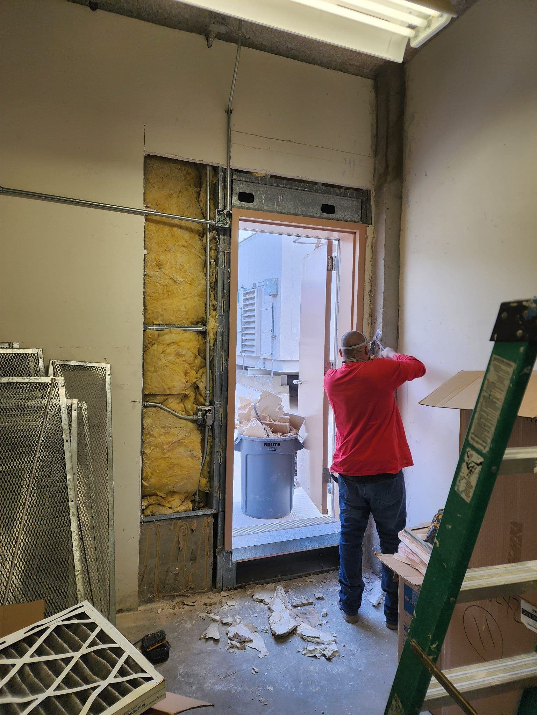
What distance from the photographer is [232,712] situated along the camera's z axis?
1.72 m

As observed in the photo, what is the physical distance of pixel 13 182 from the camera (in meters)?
2.07

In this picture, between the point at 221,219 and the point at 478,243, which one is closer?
the point at 478,243

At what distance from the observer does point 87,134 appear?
219cm

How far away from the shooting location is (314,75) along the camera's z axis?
2.66 m

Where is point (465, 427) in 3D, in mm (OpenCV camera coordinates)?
(761, 273, 1594)

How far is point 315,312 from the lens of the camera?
3.32 meters

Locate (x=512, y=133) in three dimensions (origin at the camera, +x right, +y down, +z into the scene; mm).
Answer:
(1146, -1054, 1938)

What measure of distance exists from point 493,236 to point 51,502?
2.38 metres

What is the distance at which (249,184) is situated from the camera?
256 cm

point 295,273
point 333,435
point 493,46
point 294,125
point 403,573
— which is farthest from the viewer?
point 295,273

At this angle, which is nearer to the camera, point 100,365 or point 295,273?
point 100,365

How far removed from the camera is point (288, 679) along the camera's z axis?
190cm

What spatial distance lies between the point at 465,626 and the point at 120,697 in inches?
48.1

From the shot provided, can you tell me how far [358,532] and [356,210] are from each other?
2074mm

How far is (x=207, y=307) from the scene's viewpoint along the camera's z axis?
2512 millimetres

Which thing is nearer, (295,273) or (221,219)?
(221,219)

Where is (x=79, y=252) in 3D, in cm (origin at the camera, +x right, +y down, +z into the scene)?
(-101, -56, 221)

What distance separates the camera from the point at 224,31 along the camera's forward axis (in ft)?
7.63

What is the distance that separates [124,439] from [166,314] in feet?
2.51

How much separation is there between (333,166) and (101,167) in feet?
4.72

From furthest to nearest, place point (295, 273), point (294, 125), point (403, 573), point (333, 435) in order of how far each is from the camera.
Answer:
point (295, 273) → point (333, 435) → point (294, 125) → point (403, 573)

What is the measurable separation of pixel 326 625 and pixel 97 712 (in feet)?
5.49
